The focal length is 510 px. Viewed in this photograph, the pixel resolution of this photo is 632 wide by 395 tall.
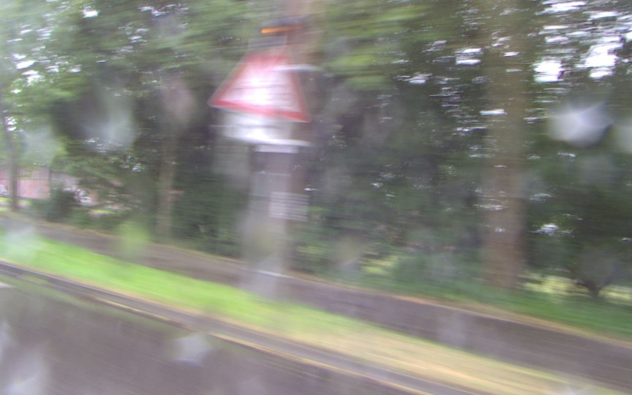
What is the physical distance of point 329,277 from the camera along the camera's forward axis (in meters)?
13.8

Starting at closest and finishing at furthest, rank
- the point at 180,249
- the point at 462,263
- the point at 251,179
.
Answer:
the point at 462,263
the point at 251,179
the point at 180,249

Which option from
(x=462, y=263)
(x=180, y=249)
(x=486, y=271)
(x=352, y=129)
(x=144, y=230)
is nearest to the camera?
(x=486, y=271)

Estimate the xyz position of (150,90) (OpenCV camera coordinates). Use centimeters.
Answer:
(-814, -502, 2533)

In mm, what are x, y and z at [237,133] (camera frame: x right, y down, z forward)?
(-1180, -924, 7763)

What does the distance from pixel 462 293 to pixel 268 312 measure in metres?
5.31

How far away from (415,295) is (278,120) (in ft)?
19.1

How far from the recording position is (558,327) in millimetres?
9779

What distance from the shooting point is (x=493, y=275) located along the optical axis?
11.2 metres

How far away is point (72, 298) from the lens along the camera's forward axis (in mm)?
8428

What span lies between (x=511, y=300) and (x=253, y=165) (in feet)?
27.6

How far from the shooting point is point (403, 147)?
13.5 m

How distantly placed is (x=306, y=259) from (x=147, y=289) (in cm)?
665

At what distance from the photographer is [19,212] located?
25.3 metres

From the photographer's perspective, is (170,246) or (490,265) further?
(170,246)

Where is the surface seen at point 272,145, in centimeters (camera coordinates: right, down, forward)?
(-70, -80, 821)

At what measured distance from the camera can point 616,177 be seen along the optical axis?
34.9 ft

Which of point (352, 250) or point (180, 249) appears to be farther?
point (180, 249)

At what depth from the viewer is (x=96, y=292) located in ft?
26.8

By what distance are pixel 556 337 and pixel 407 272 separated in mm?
4159

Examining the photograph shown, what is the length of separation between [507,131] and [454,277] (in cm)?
347

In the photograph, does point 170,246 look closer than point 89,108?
Yes

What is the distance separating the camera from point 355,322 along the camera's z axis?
26.8ft
